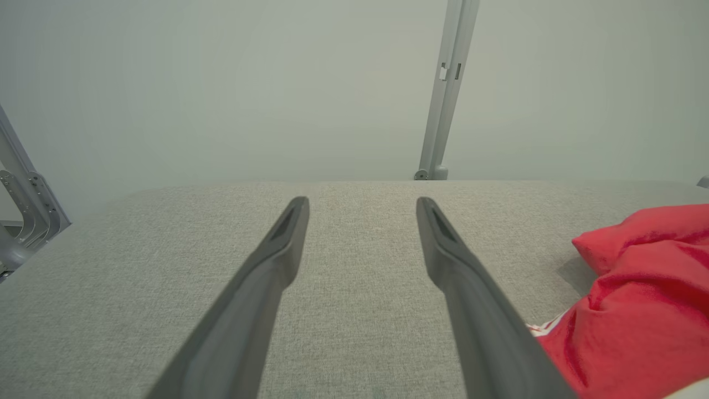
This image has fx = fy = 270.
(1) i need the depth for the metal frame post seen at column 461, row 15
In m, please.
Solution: The depth is 0.551 metres.
